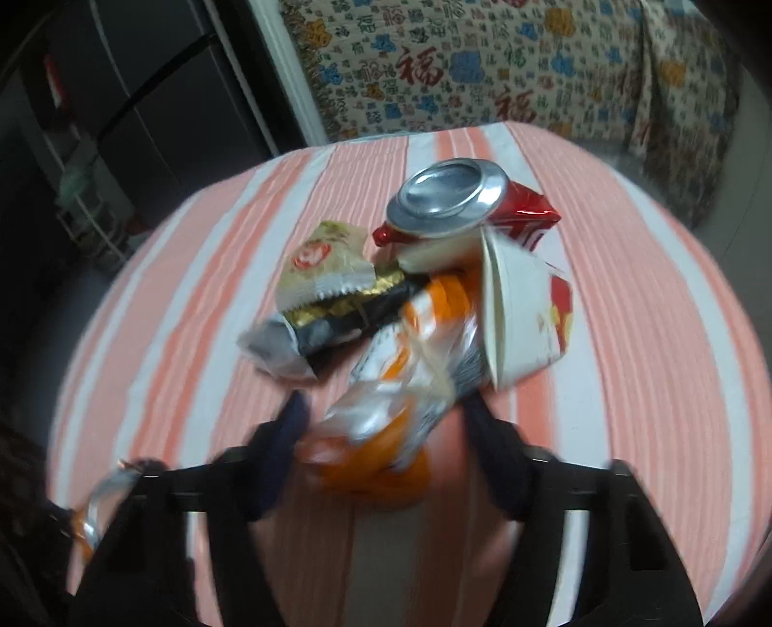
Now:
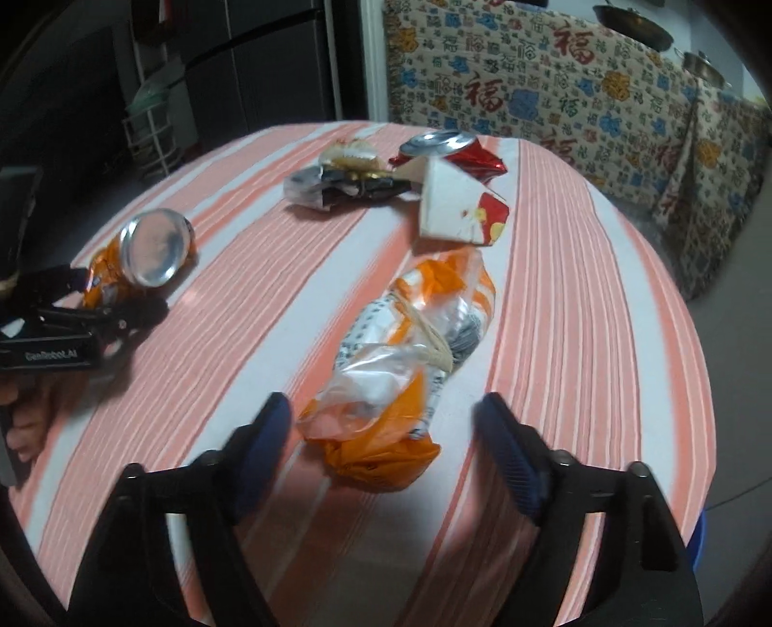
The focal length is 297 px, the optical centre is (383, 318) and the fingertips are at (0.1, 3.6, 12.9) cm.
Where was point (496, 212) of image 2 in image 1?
[565, 300]
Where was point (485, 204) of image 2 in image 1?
[556, 296]
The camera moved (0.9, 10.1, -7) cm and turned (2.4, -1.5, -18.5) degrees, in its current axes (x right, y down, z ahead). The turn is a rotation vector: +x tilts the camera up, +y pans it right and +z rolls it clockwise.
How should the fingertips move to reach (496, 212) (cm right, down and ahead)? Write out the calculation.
Same point in image 1: (565, 300)
Lens distortion: too large to triangulate
Depth ≈ 18.5 cm
Right of the camera ≈ 7.8 cm
Down from the camera ≈ -7.3 cm
From the fingertips = (right, down, depth) - fingertips = (7.8, -7.3, 18.5) - (0.1, 3.6, 12.9) = (7.7, -10.9, 5.6) cm
Is that point where the fingertips would close? no
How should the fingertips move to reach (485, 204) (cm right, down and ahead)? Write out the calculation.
Same point in image 1: (556, 296)
Lens distortion: too large to triangulate
Depth ≈ 18.0 cm
Right of the camera ≈ 6.8 cm
Down from the camera ≈ -7.6 cm
From the fingertips = (right, down, depth) - fingertips = (6.8, -7.6, 18.0) - (0.1, 3.6, 12.9) = (6.7, -11.2, 5.1) cm
Is that point where the fingertips would close? no
